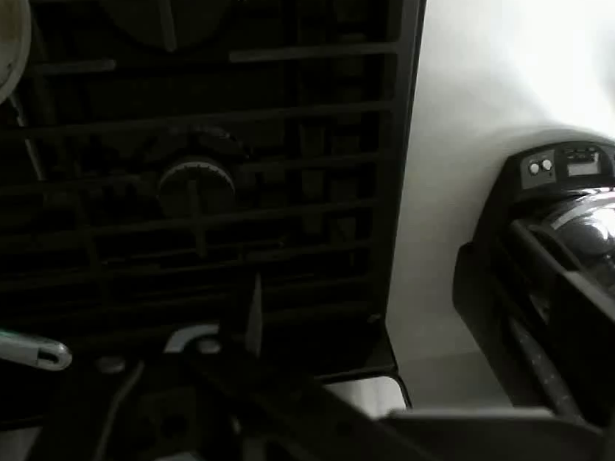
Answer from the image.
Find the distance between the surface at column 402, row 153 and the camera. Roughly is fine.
51 centimetres or so.

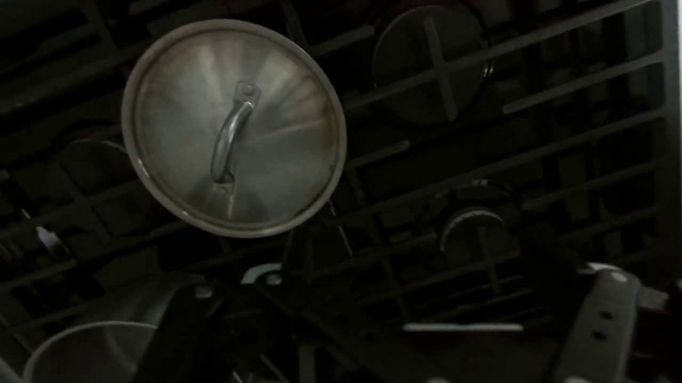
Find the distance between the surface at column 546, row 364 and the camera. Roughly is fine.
8 centimetres or so.

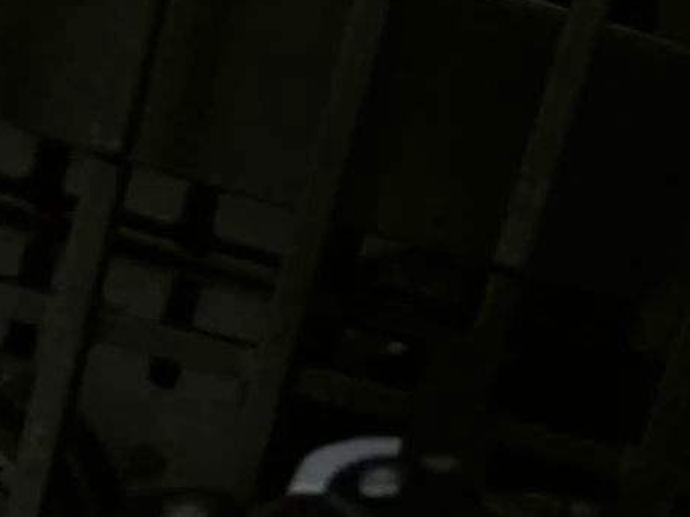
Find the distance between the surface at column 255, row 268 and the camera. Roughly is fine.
33 centimetres or so.

